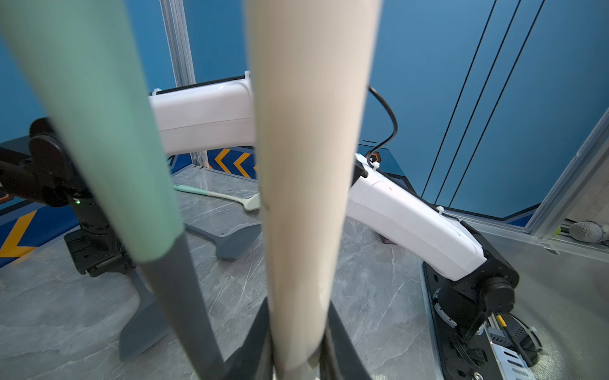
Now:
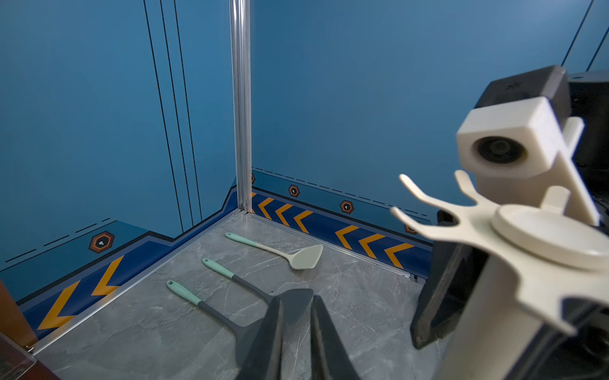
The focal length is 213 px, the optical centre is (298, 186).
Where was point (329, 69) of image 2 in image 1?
out of view
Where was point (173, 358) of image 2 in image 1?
[97, 307]
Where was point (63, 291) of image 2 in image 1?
out of view
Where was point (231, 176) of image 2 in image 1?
hidden
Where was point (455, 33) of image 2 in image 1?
out of view
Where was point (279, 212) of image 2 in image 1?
[237, 163]
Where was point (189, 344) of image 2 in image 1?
[119, 291]
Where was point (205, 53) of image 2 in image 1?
out of view
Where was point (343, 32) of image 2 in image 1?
out of view
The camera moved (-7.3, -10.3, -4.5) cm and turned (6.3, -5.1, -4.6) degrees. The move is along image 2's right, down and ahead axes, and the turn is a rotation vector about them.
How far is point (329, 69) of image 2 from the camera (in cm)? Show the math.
In image 1: out of view, so can't triangulate
Estimated depth ≈ 59.7 cm
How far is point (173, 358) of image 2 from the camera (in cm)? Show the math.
In image 1: (97, 307)
Lens distortion: small, but non-square pixels can throw off triangulation
Estimated depth ≈ 38.5 cm
